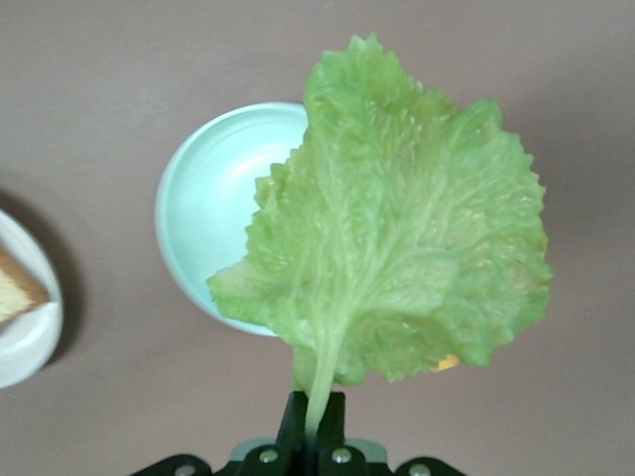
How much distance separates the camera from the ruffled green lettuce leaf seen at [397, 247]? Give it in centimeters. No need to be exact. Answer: 15
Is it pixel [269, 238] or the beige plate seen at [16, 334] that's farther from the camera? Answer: beige plate seen at [16, 334]
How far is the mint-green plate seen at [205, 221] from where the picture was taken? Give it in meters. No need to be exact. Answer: 0.42
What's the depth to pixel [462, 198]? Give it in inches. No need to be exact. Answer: 6
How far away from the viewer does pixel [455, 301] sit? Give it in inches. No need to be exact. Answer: 6
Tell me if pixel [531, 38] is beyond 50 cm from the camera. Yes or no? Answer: No
